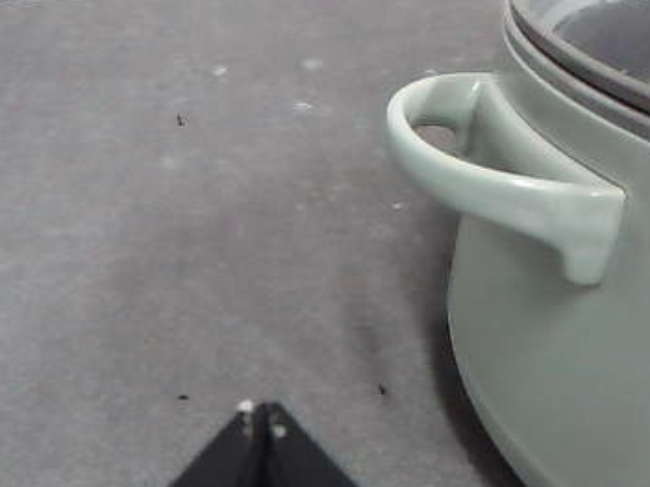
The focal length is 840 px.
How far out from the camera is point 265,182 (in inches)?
17.40

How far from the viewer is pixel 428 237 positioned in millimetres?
395

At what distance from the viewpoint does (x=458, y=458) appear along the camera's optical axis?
0.282 meters

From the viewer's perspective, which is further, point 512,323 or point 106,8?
point 106,8

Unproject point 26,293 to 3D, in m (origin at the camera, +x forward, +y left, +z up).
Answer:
(0.356, 0.129, -0.022)

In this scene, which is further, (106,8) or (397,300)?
(106,8)

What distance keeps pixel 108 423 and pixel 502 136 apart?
0.552ft

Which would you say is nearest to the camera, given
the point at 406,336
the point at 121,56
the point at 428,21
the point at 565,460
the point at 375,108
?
the point at 565,460

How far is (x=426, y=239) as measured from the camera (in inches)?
15.51

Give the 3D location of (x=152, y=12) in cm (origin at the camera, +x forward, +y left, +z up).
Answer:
(68.4, 14.1, 18.9)

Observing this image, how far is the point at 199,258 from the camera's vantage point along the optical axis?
380 mm

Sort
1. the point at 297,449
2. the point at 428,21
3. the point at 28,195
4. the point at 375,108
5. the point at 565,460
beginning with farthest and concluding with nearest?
the point at 428,21 → the point at 375,108 → the point at 28,195 → the point at 565,460 → the point at 297,449

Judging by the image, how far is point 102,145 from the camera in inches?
18.82

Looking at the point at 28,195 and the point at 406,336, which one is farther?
the point at 28,195

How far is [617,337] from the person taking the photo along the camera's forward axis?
0.651ft

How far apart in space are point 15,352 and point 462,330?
0.174 m

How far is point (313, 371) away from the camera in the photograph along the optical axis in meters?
0.317

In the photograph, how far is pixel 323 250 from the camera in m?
0.387

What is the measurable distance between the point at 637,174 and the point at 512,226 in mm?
27

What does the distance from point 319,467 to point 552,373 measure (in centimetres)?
13.1

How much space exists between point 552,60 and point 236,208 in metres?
0.233

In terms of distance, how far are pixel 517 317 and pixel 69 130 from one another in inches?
13.60

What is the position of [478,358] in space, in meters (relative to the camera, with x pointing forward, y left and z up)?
(0.259, -0.046, -0.035)
